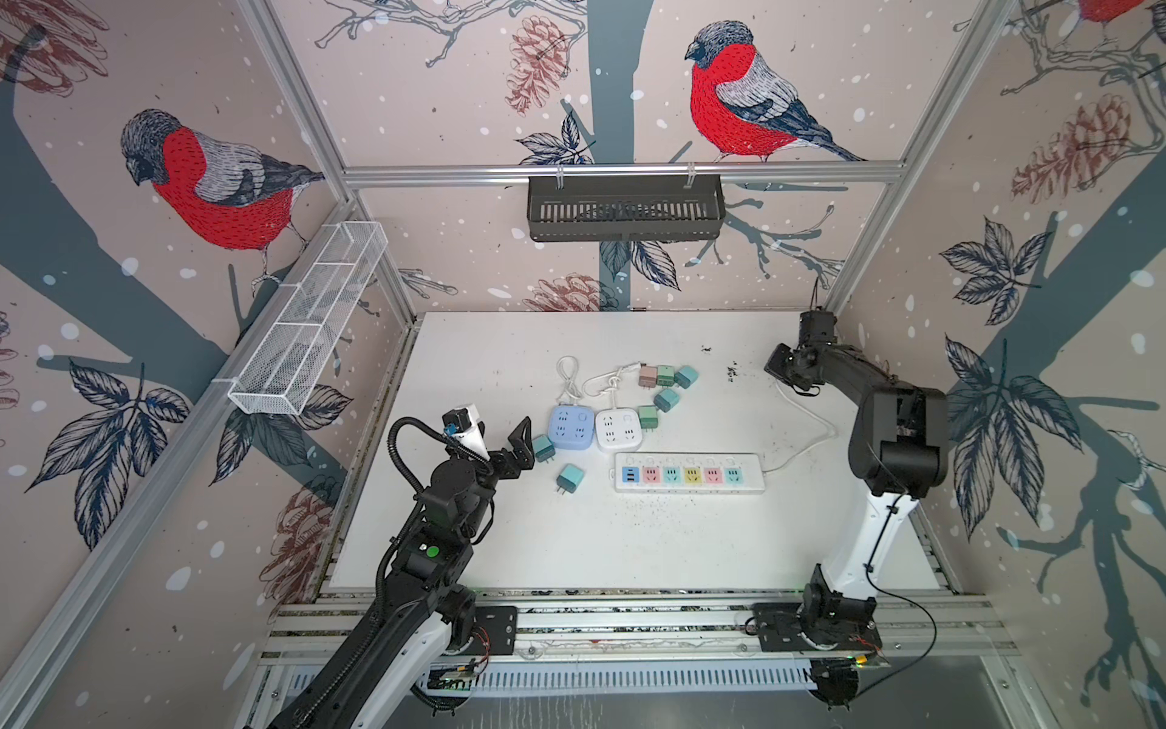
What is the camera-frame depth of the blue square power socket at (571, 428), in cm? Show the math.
Actual size ≈ 10.3 cm
Edges: (548, 428), (594, 428)
Size in pixels = 594 − 548 = 46 px
Focal length ≈ 440 px
Distance = focal length × actual size ÷ size in pixels = 440 × 10.3 ÷ 46 = 98.5 cm
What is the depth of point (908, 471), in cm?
54.7
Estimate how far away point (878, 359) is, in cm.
105.3
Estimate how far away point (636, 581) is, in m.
0.807
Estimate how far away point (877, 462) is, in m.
0.549
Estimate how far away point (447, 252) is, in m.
1.119
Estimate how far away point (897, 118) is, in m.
0.881
